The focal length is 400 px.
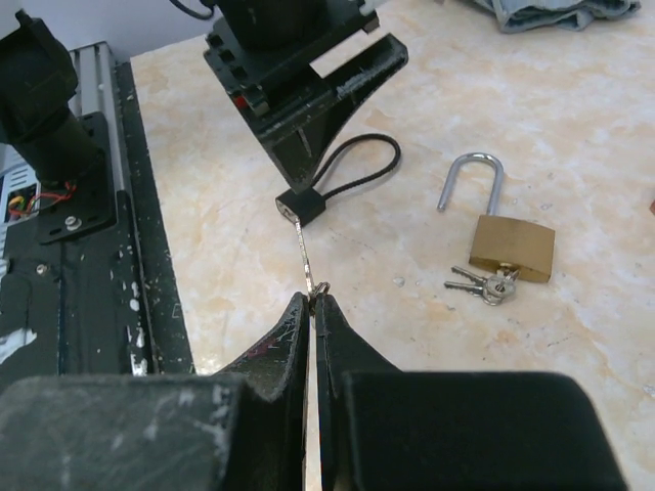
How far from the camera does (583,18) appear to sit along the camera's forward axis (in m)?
0.480

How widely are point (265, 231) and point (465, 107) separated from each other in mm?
252

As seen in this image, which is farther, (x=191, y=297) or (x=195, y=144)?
(x=195, y=144)

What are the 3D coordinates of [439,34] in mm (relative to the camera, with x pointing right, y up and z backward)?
(147, 282, -521)

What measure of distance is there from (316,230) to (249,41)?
0.166 meters

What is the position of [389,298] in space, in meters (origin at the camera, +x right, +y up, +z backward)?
(0.047, -0.037, -0.302)

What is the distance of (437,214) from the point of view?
344mm

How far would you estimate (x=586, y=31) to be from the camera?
48.6 cm

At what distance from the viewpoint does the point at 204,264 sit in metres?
0.341

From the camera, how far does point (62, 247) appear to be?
0.365 metres

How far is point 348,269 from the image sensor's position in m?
0.322

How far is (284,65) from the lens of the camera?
21.6 cm

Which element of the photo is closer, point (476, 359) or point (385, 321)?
point (476, 359)

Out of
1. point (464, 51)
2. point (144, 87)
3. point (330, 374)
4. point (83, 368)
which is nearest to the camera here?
point (330, 374)

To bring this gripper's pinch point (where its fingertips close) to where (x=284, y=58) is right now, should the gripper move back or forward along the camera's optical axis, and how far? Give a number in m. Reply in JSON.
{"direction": "forward", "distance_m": 0.067}

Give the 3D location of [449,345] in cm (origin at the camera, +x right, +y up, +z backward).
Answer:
(8.4, -6.6, -27.6)

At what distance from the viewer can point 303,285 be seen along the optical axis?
1.041 feet

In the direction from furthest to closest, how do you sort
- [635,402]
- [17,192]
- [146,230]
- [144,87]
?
[144,87], [17,192], [146,230], [635,402]

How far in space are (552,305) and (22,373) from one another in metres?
0.389

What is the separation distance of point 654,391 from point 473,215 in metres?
0.169

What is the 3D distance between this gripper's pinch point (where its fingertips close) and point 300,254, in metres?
0.189

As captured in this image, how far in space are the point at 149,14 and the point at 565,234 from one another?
25.70 inches

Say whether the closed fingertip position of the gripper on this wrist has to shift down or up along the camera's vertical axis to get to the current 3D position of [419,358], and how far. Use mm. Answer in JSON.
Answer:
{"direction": "down", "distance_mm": 55}

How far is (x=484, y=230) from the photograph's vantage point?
1.021ft

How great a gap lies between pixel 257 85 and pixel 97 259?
9.45 inches

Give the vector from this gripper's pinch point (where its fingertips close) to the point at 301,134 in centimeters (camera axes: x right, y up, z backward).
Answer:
(-1.2, 9.1, -9.8)

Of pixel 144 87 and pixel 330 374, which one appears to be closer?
pixel 330 374
